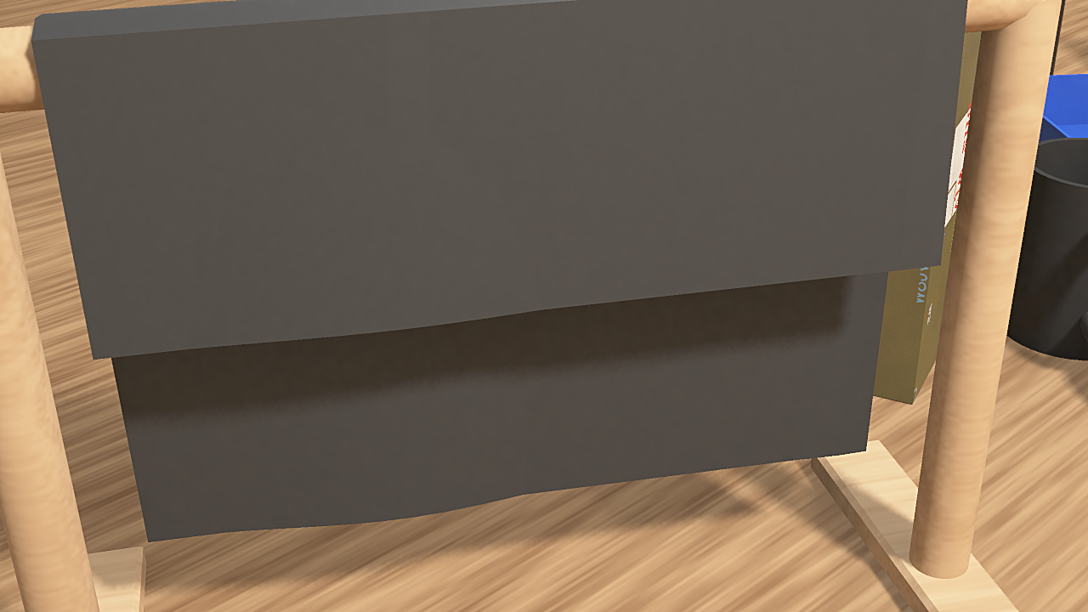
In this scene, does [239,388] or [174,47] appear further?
[239,388]

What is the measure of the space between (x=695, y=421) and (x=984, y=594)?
0.120 metres

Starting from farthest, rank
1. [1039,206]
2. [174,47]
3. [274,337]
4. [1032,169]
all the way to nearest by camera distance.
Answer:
[1039,206] > [1032,169] > [274,337] > [174,47]

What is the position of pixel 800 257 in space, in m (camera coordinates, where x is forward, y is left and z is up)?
(0.391, -0.075, 0.014)

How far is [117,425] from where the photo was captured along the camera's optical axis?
1.947 feet

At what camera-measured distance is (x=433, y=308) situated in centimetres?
37.1

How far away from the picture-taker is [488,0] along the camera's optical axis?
1.128 ft

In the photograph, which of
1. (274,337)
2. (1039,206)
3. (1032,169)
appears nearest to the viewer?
(274,337)

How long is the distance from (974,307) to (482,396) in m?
0.159

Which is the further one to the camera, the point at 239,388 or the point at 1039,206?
the point at 1039,206

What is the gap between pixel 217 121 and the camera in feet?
1.108

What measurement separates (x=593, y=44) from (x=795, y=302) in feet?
0.422

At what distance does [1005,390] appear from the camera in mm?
608

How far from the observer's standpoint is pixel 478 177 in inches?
14.13

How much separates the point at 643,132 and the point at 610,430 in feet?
0.397

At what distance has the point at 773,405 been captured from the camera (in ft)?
1.489

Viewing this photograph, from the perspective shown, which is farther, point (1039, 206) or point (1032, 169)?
point (1039, 206)

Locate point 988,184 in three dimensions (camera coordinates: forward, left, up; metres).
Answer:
(0.405, -0.135, 0.037)

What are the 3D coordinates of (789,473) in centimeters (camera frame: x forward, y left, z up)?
(55.3, -10.2, -6.9)

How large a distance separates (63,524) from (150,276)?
0.087 metres

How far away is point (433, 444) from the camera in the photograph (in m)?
0.430

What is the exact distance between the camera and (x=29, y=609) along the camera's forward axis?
398 mm

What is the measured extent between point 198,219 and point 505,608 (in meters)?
0.202
